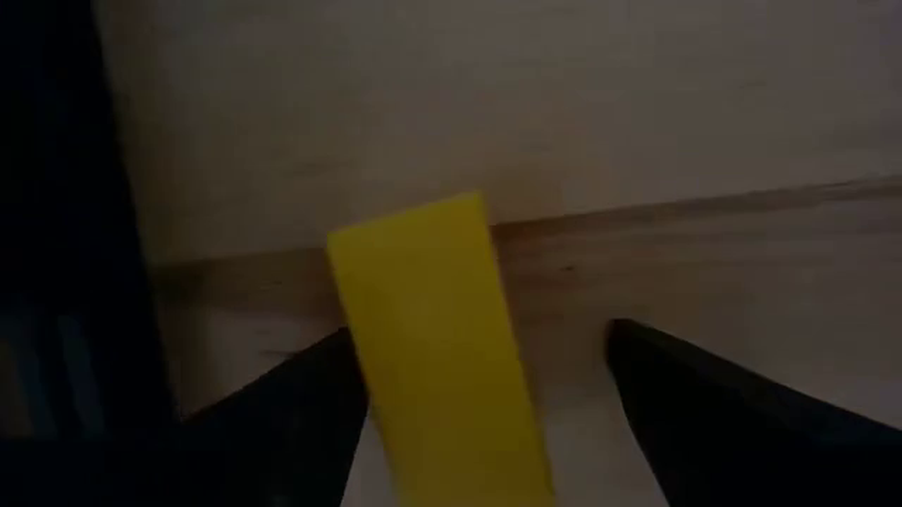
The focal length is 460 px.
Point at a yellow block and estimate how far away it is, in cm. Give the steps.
Position in the image: (417, 279)
Opposite edges: (368, 385), (517, 348)
Size in pixels = sqrt((517 - 368)^2 + (385 - 348)^2) = 154 px
Real size: about 2.8 cm
Distance from the camera = focal length * real size / size in pixels = 460 * 2.8 / 154 = 8.4 cm
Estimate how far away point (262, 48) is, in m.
0.107
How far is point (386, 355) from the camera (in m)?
0.083
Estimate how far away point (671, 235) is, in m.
0.104
